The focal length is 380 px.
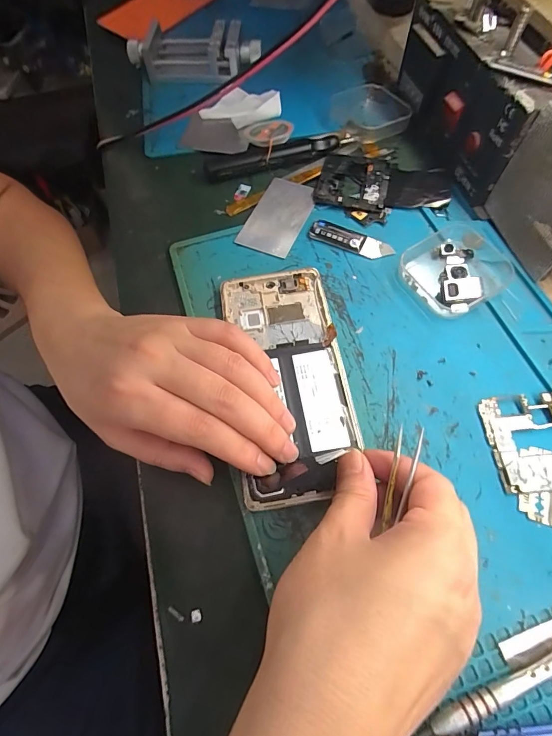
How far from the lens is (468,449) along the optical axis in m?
0.230

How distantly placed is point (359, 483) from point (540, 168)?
0.241m

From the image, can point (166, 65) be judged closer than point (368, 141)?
No

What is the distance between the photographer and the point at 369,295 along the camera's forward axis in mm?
280

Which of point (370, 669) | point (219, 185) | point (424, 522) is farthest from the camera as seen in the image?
point (219, 185)

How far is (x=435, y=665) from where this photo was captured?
0.131 m

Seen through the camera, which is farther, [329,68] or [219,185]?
[329,68]

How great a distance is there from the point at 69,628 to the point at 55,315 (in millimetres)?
343

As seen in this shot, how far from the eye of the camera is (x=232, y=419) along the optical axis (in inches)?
7.82

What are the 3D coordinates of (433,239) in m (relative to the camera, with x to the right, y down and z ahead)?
(0.120, -0.098, 0.288)

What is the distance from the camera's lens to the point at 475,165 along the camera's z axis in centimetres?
28.9

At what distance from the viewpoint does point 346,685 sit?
0.382 ft

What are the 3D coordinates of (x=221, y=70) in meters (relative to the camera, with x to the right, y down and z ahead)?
(-0.056, -0.307, 0.389)

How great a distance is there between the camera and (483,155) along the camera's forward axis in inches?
10.99

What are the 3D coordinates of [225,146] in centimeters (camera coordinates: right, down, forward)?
(-4.7, -20.8, 35.4)

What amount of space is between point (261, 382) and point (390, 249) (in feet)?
0.525

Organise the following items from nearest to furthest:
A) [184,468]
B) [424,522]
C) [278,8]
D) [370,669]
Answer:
[370,669] → [424,522] → [184,468] → [278,8]

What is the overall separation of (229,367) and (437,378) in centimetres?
14.0

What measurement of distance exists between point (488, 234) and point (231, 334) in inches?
8.73

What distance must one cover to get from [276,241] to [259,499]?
196 millimetres

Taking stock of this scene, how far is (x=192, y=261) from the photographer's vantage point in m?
0.298

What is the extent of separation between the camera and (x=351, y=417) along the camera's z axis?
0.767ft

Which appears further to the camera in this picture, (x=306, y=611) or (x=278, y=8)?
(x=278, y=8)
